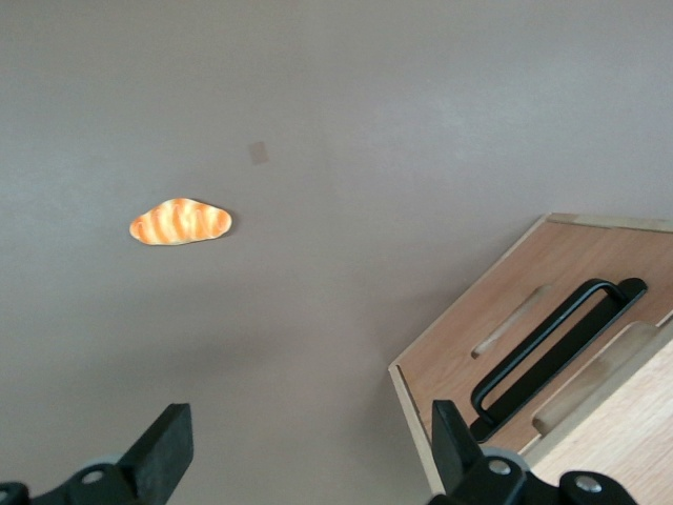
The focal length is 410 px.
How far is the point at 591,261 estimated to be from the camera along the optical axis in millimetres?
433

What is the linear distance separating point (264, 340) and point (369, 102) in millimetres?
377

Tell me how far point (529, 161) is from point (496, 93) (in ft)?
0.355

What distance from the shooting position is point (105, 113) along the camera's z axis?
55.4 cm

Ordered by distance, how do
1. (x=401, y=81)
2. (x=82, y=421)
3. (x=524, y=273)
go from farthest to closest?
1. (x=82, y=421)
2. (x=401, y=81)
3. (x=524, y=273)

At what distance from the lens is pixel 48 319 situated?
0.593m

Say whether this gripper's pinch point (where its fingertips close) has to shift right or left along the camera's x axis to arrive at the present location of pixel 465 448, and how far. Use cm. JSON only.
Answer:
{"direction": "right", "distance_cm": 4.7}

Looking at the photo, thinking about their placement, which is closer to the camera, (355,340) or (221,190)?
(221,190)

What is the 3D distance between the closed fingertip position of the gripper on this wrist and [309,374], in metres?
0.479

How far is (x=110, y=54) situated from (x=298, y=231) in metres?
0.344

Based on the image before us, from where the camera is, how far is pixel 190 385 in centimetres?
61.8

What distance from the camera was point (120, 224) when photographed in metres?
0.577

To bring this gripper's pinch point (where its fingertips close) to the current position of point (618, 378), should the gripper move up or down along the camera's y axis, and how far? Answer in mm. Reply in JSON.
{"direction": "down", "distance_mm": 39}

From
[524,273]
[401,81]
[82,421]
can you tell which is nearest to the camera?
[524,273]

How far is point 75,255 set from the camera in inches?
22.86

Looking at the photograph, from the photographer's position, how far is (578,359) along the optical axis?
347mm

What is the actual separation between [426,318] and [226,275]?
1.000 feet

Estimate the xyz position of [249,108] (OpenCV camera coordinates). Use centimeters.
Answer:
(-12.4, -20.7, 56.2)

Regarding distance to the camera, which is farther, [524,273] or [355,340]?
[355,340]

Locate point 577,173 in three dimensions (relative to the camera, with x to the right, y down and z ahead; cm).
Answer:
(35.0, -12.5, 59.5)

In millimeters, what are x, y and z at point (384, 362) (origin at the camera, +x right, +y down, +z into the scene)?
(69, 160, 627)

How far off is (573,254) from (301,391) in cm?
42.2

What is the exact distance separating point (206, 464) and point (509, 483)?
0.657 metres

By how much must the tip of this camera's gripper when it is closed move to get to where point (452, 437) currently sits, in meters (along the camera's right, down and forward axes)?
(0.045, 0.000, -0.045)

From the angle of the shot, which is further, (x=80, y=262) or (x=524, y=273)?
(x=80, y=262)

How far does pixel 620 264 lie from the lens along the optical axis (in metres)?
0.394

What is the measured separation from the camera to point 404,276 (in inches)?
23.92
